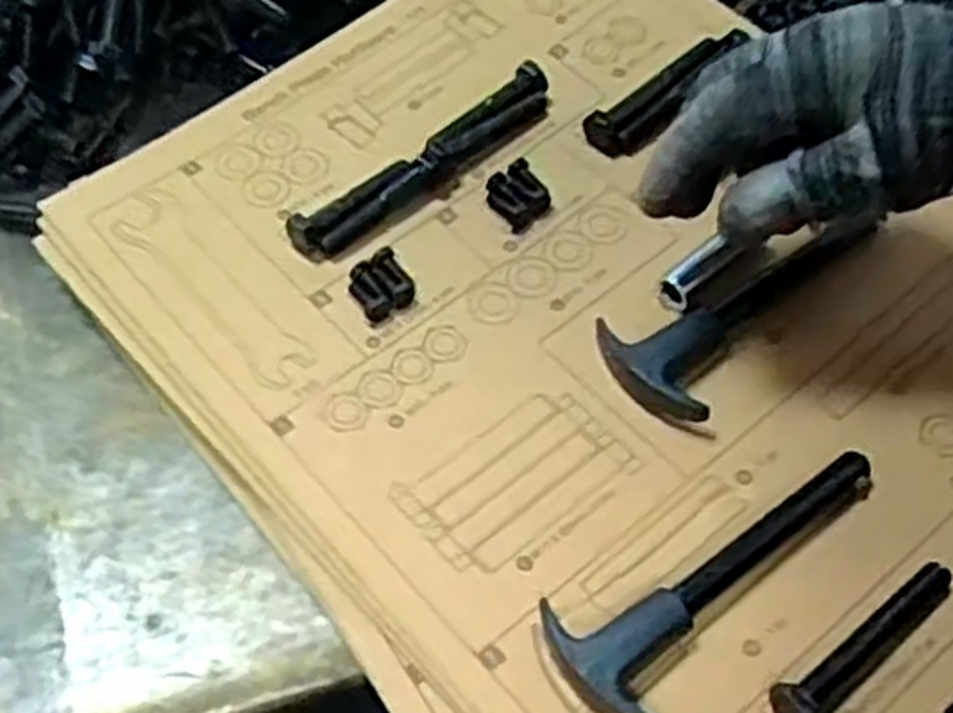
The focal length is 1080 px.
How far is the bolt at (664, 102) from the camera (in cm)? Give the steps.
Edge pixels: (586, 142), (747, 36)
Actual size ≈ 8.3 cm
Apparent size = sqrt((747 - 586)^2 + (142 - 36)^2) = 193 px
Distance = focal length * actual size / apparent size = 1080 * 8.3 / 193 = 46.4 cm
